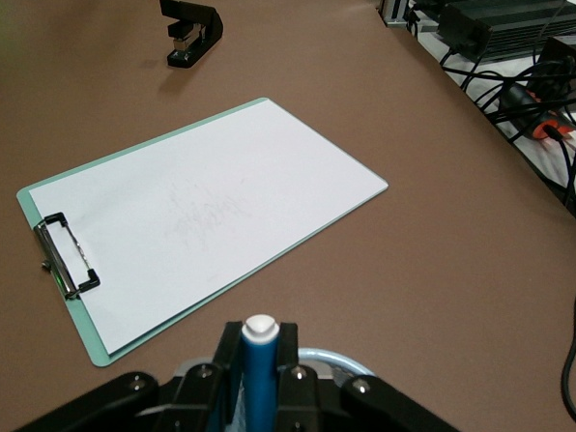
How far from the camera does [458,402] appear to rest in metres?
0.253

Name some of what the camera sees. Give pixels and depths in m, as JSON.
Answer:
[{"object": "blue marker", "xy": [260, 380], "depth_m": 0.139}]

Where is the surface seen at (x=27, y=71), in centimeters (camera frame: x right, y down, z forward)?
(-37.9, -21.1, 53.6)

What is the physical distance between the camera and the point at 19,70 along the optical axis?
53.7 cm

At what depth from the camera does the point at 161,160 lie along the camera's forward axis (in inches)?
16.08

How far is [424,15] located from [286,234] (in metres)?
0.663

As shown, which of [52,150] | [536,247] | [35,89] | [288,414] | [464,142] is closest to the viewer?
[288,414]

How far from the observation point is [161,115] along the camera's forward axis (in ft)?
1.543

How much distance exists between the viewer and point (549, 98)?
47.6 cm

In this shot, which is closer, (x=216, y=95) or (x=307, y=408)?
(x=307, y=408)

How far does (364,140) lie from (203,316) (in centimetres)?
28.3

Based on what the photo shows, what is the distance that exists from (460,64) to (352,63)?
0.612ft

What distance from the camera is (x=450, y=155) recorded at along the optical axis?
43.9cm

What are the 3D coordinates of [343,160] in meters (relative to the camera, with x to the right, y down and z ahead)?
(0.062, -0.062, 0.420)

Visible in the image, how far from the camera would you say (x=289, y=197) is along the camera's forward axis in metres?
0.377

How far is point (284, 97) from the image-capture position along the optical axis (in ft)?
1.678

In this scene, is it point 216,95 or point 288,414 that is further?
point 216,95

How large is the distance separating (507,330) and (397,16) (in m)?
0.641
